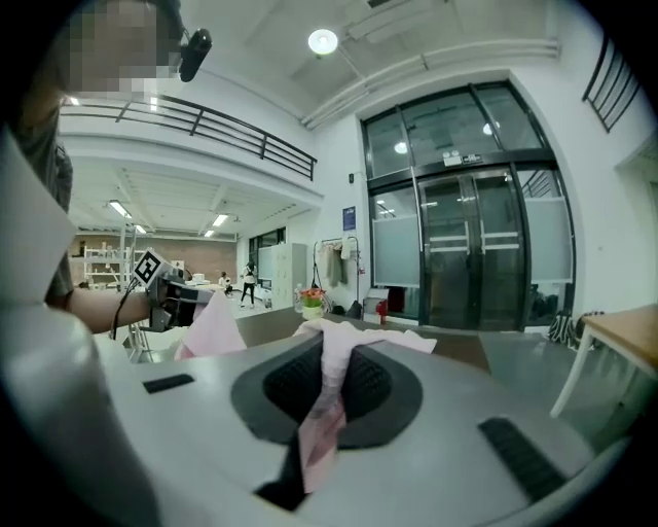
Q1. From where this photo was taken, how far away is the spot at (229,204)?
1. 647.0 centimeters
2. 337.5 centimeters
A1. 2

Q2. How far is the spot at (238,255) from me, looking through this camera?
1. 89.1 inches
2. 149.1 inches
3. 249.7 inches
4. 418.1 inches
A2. 3

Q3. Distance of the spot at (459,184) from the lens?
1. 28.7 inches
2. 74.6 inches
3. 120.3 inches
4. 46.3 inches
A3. 2

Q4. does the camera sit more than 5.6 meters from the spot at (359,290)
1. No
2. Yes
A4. 1

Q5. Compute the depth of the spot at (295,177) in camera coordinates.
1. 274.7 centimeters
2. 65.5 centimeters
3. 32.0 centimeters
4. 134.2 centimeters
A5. 1

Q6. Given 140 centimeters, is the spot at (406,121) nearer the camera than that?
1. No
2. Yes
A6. 1

